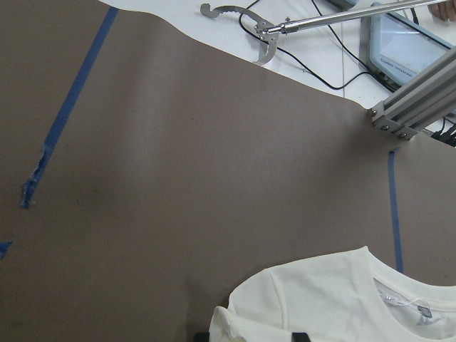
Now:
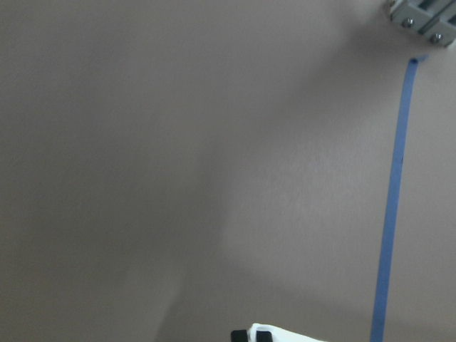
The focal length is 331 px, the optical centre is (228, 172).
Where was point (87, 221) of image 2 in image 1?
[230, 293]
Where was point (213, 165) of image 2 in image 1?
[292, 243]
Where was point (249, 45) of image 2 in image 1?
[294, 155]
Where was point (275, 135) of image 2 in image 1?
[323, 216]
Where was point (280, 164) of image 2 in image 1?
[330, 236]
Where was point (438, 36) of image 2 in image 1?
[404, 134]
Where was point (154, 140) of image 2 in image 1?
[255, 231]
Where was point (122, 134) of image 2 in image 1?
[236, 229]
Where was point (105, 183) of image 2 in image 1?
[234, 265]
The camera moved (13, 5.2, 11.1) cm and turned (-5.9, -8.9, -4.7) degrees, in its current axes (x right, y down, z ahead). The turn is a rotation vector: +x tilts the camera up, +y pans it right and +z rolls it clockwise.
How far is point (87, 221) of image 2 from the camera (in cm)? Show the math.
Match in image 1: (230, 293)
Lens distortion: small
Without the rotation = (230, 293) rotated by (5.9, 8.9, 4.7) degrees = (273, 259)
Disparity in x = 273 − 87 = 186 px
Pixels from centre = 273 − 228 = 45 px
Depth = (focal length × move right − pixels from centre × move ahead) ÷ disparity = (331 × 13 − 45 × 11.1) ÷ 186 = (4303 − 499.5) ÷ 186 = 3803.5 ÷ 186 = 20.4 cm
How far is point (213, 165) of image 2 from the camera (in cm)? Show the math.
Match in image 1: (292, 243)
Lens distortion: small
Without the rotation = (292, 243) rotated by (5.9, 8.9, 4.7) degrees = (341, 217)
Disparity in x = 341 − 213 = 128 px
Pixels from centre = 341 − 228 = 113 px
Depth = (focal length × move right − pixels from centre × move ahead) ÷ disparity = (331 × 13 − 113 × 11.1) ÷ 128 = (4303 − 1254.3) ÷ 128 = 3048.7 ÷ 128 = 23.8 cm
